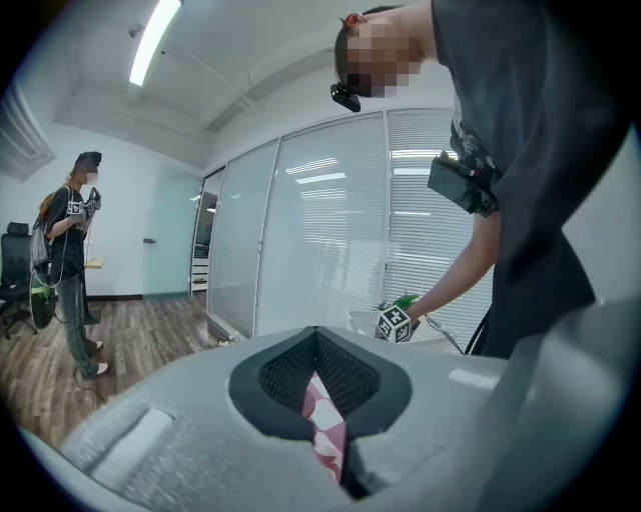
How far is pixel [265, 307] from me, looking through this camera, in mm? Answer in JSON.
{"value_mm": 1423}

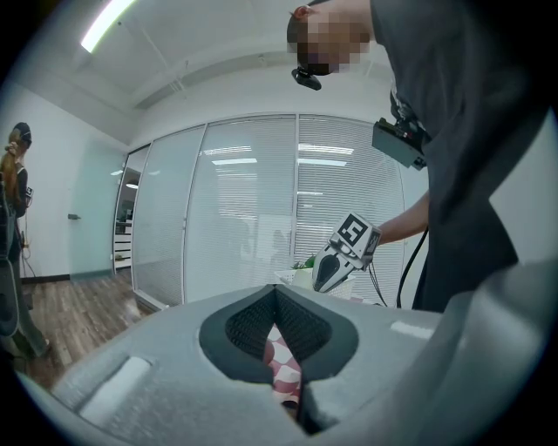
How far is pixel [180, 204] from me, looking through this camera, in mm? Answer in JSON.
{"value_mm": 1288}

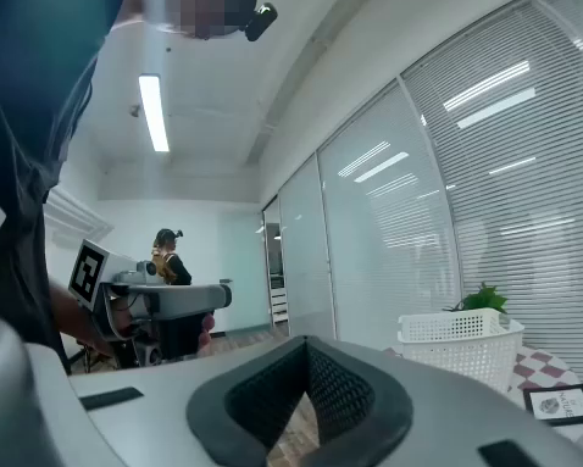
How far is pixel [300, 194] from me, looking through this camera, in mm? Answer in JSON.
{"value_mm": 2347}

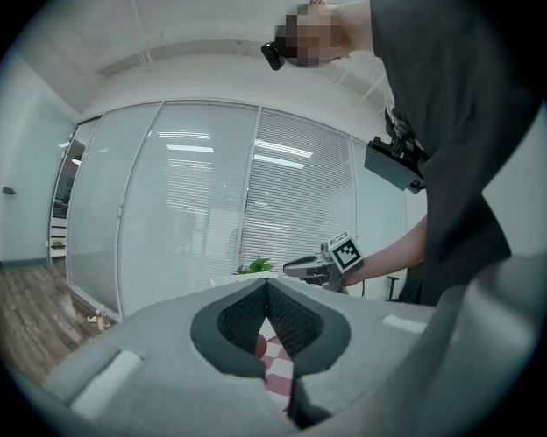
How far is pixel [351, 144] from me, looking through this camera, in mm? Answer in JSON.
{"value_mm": 1331}

